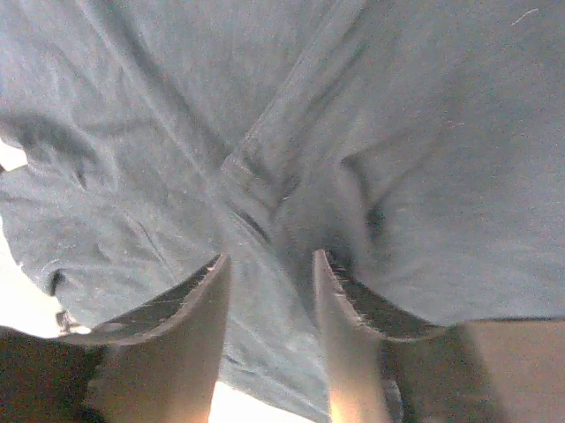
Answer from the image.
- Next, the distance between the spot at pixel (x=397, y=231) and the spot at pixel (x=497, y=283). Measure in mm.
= 50
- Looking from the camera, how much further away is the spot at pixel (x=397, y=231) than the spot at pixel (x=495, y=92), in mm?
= 42
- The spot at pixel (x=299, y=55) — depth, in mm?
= 134
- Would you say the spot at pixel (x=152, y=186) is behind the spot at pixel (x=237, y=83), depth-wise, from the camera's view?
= yep
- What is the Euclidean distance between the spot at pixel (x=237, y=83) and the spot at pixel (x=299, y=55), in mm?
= 28
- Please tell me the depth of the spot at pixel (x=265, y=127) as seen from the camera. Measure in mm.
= 151
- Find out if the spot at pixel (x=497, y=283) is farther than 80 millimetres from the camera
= yep
